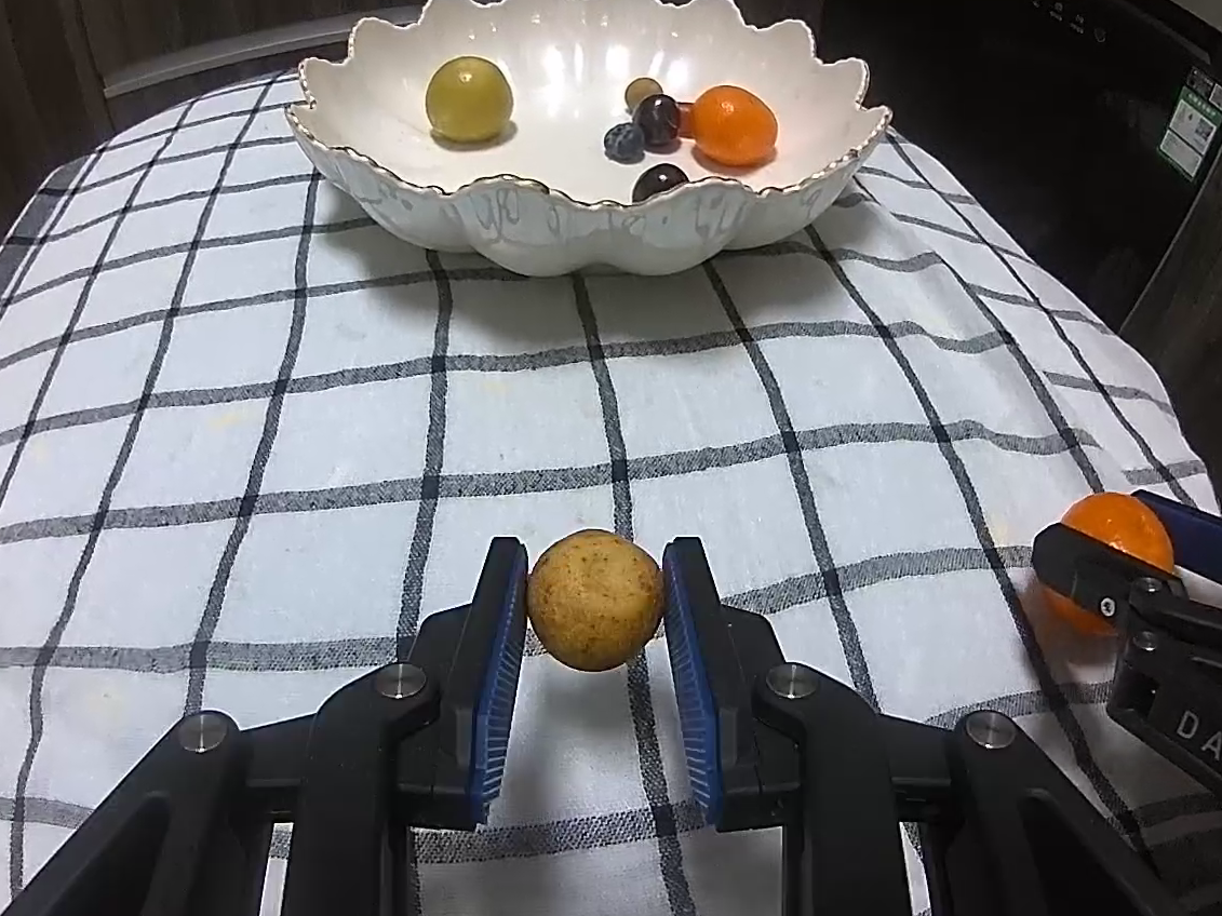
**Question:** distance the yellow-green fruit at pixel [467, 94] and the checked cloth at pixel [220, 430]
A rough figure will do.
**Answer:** 21 cm.

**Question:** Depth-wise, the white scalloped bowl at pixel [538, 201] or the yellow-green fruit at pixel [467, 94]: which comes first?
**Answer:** The white scalloped bowl.

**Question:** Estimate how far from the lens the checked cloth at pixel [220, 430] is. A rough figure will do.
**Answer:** 21 cm.

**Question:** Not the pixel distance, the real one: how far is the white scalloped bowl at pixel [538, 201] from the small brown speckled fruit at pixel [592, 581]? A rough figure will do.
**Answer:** 13 cm.

